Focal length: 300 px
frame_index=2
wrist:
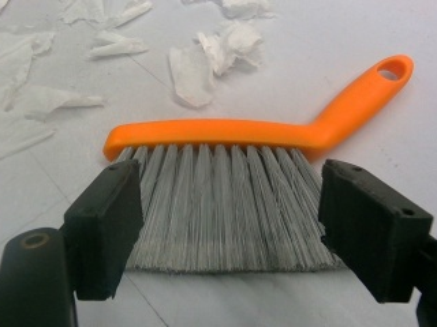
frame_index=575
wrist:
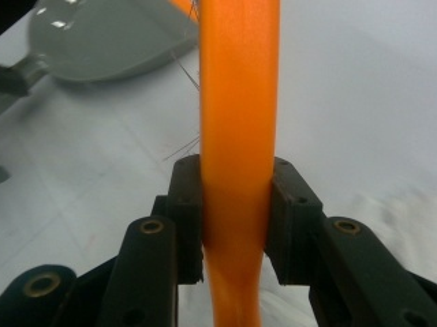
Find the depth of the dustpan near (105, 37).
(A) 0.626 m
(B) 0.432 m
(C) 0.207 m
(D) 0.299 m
(D)
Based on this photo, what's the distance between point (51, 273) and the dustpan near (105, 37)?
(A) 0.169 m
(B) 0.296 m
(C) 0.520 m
(B)
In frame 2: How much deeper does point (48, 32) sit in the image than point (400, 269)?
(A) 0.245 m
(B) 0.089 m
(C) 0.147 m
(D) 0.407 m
(C)
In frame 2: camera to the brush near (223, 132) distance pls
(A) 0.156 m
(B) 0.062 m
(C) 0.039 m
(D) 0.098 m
(A)
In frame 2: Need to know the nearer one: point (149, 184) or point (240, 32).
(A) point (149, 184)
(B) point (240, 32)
(A)
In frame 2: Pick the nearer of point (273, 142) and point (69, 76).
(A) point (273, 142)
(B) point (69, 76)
(A)
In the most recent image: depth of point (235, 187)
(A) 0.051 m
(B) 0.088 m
(B)
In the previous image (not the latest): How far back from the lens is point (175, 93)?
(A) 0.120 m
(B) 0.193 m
(B)
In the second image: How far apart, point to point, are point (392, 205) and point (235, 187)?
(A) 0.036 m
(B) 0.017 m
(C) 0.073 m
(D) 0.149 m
(D)
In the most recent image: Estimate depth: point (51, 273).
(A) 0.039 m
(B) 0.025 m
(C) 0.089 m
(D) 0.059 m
(D)
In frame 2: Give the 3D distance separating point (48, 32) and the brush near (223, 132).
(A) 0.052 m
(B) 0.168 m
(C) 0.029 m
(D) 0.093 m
(B)
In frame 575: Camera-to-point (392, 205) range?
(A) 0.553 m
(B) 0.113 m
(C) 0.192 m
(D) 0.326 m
(C)
